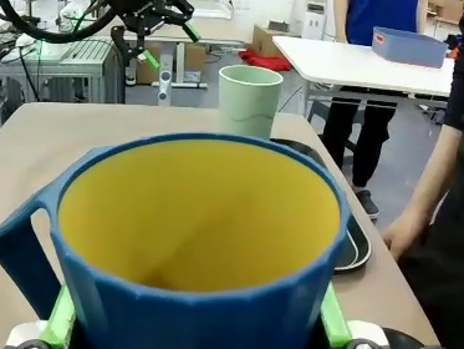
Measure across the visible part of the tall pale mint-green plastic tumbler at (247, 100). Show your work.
Physical size ~ 8.1 cm
Endpoints: (219, 97), (278, 105)
Apparent size = sqrt((278 - 219)**2 + (105 - 97)**2) = 60 px
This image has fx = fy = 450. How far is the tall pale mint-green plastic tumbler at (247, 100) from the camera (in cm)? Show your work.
Distance from the camera = focal length * physical size / apparent size = 450 * 8.1 / 60 = 60.8 cm
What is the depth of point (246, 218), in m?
0.141
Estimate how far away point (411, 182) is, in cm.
254.3
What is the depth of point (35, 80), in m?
1.729
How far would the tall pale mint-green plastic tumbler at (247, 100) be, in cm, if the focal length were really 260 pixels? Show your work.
Distance from the camera = focal length * physical size / apparent size = 260 * 8.1 / 60 = 35.1 cm
